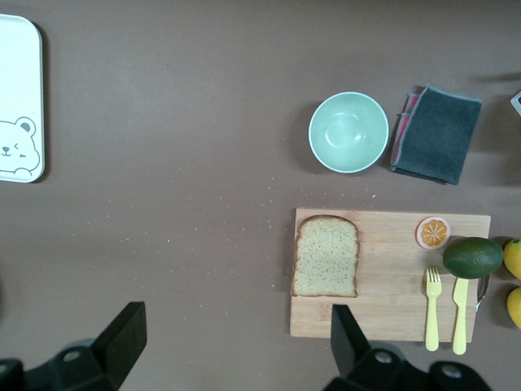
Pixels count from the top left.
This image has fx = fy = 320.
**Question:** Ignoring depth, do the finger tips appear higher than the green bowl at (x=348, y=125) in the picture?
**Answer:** No.

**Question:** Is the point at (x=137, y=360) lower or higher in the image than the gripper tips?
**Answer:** Lower.

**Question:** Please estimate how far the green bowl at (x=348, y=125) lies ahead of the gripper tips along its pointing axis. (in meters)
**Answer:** 0.358

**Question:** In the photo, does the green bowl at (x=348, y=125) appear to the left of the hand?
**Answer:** No.

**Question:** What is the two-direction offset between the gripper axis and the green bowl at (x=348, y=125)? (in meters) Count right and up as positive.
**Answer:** (0.151, 0.133)

